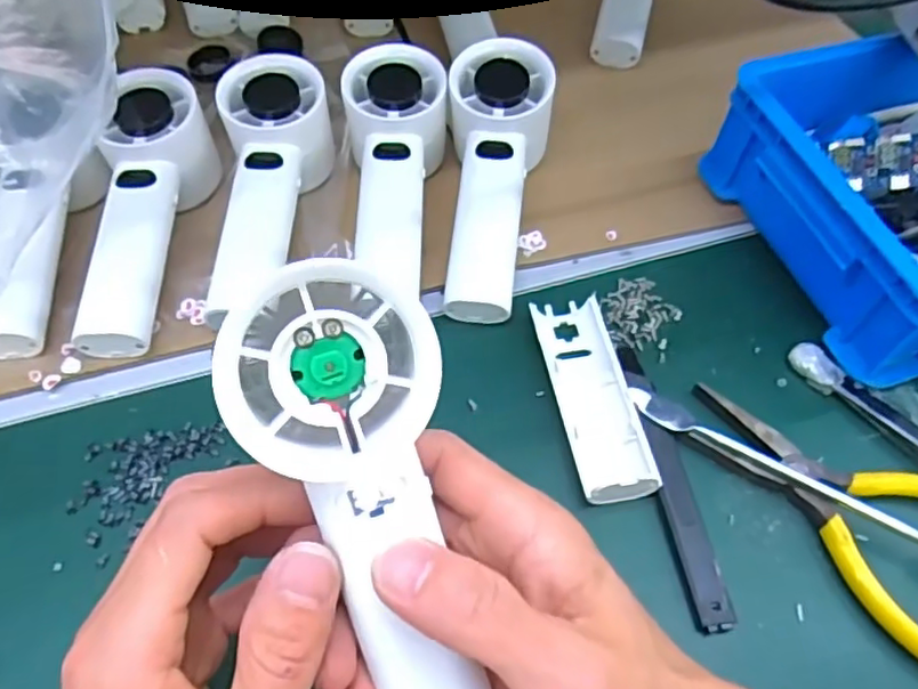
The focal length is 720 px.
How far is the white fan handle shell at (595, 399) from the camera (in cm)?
33.6
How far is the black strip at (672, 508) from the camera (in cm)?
31.9
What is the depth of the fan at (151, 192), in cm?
36.5
